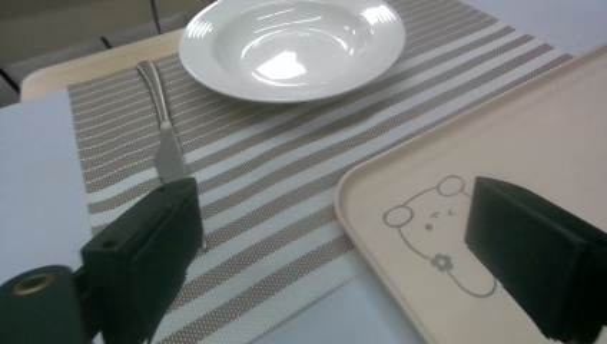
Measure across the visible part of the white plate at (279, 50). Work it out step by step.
Physical size ≈ 19.5 cm
Edge pixels: (179, 51), (400, 51)
Size in pixels = 400 - 179 = 221 px
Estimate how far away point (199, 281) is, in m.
0.18
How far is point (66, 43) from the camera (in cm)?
115.8
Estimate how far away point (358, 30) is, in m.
0.31
